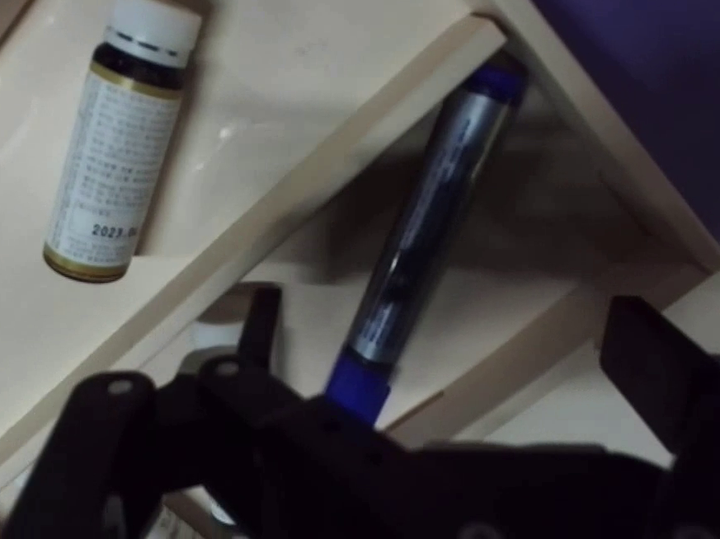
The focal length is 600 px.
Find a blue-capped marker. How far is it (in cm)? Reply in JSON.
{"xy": [422, 225], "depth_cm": 17.0}
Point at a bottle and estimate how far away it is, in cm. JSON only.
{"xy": [120, 142], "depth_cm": 15.4}
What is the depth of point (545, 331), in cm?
19.3
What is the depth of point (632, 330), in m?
0.15
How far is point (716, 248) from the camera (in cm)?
16.4
